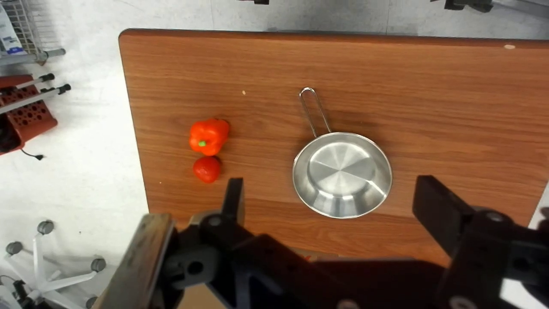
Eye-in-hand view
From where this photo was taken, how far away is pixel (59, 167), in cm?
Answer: around 159.7 centimeters
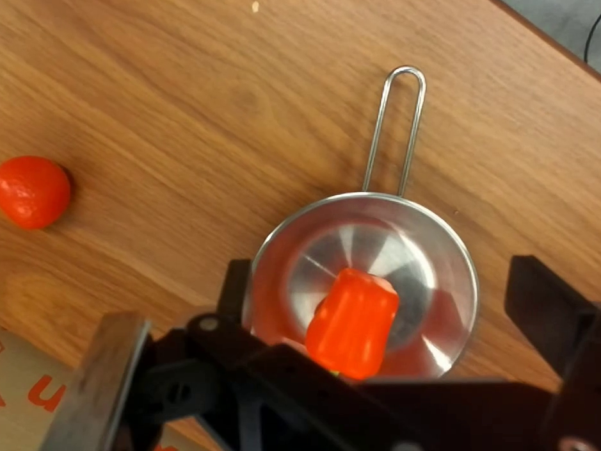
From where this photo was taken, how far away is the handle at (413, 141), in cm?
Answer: around 26.1 centimeters
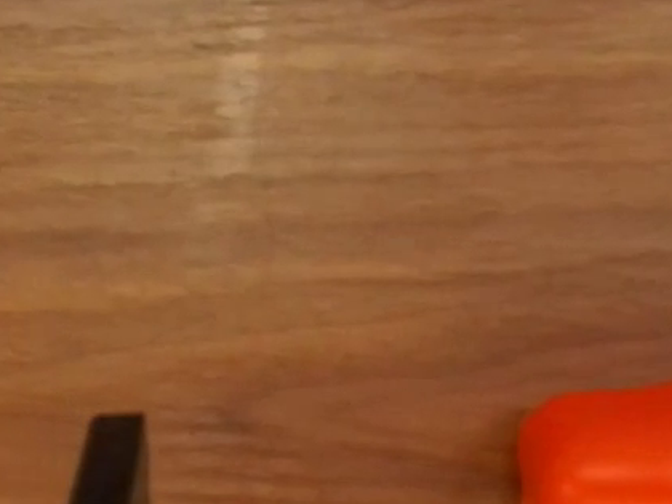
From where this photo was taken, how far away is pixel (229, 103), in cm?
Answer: around 22.6 centimeters
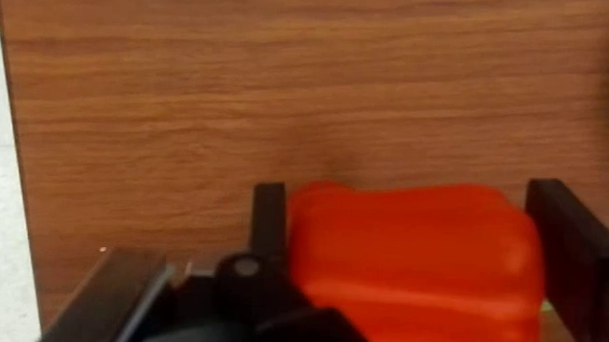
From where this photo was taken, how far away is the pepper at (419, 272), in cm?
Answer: around 15.1 centimeters
